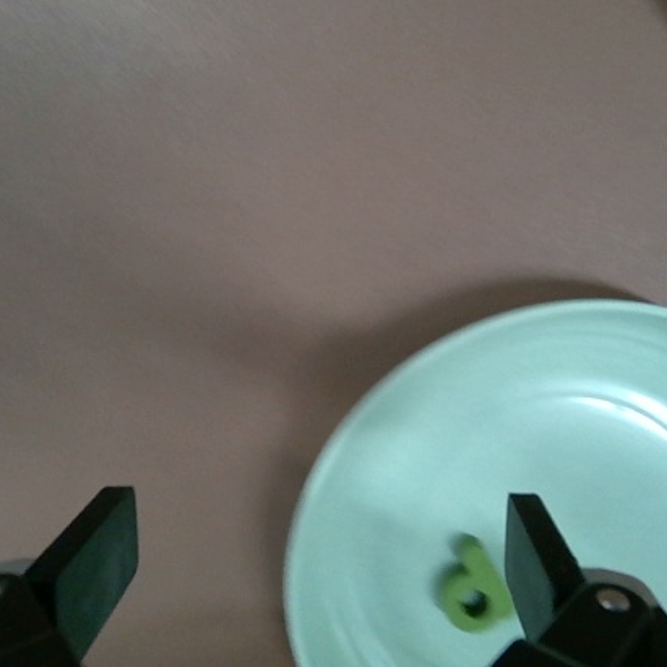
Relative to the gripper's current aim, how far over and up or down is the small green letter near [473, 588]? 5.1 centimetres right and 5.4 centimetres down in the gripper's own frame.
